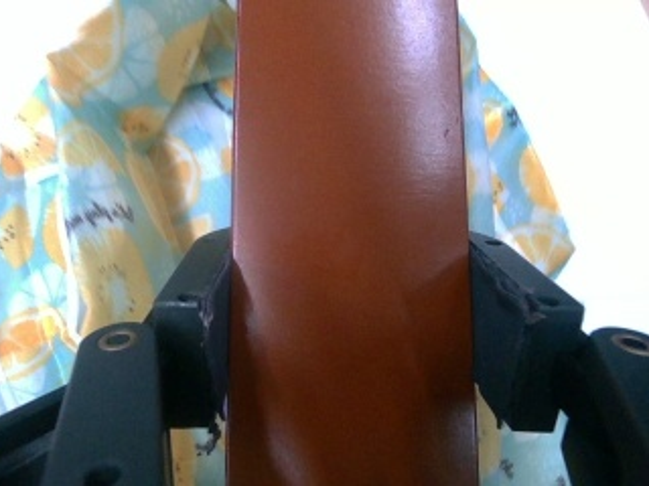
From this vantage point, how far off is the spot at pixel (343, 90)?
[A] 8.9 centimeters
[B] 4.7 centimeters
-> A
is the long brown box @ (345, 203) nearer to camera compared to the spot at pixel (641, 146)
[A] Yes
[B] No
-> A
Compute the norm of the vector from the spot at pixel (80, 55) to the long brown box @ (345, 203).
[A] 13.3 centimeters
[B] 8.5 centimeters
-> A
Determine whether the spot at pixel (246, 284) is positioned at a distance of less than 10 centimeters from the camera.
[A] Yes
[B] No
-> A
